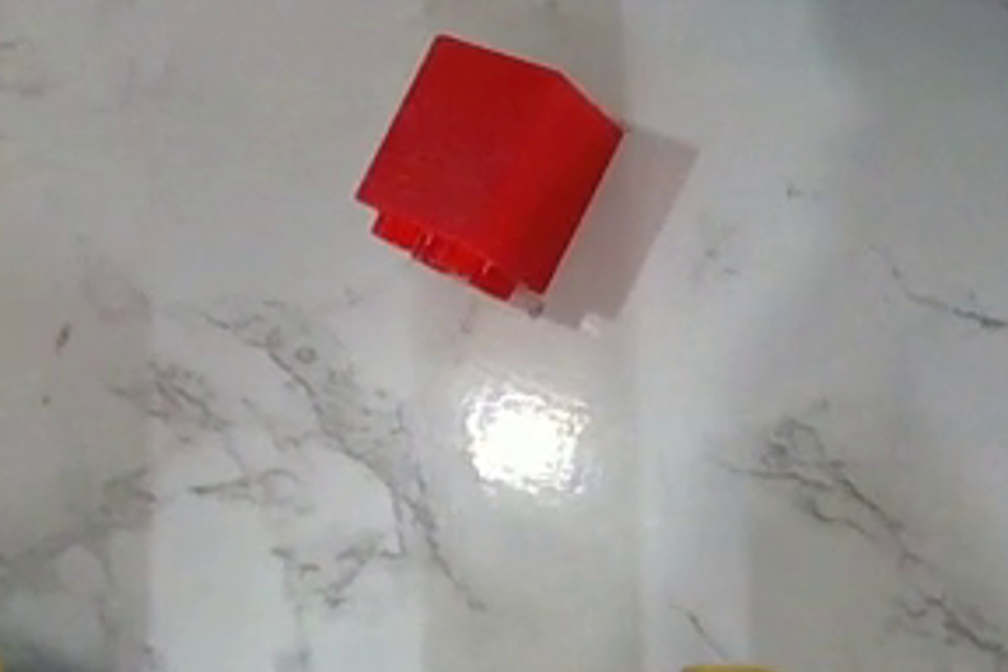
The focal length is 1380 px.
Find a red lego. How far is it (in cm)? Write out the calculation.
Pixel: (491, 162)
Opposite edges: (439, 267), (536, 69)
Size in pixels = √((536 - 439)² + (267 - 69)²) = 220 px
Actual size ≈ 4.3 cm
Distance = focal length × actual size / size in pixels = 1380 × 4.3 / 220 = 27.0 cm
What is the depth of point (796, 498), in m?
0.242
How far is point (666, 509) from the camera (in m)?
0.254
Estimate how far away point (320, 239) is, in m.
0.322
